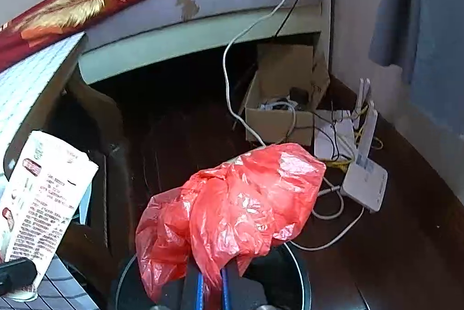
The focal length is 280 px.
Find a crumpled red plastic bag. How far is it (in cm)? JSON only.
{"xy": [233, 208], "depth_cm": 11.3}
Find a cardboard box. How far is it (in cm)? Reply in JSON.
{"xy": [276, 93], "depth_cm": 91.9}
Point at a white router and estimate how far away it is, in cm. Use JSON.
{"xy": [366, 180], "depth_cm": 62.2}
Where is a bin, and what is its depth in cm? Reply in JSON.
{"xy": [302, 281], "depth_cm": 29.1}
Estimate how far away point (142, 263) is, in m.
0.130
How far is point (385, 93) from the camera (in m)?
0.666
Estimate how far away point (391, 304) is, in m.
0.449
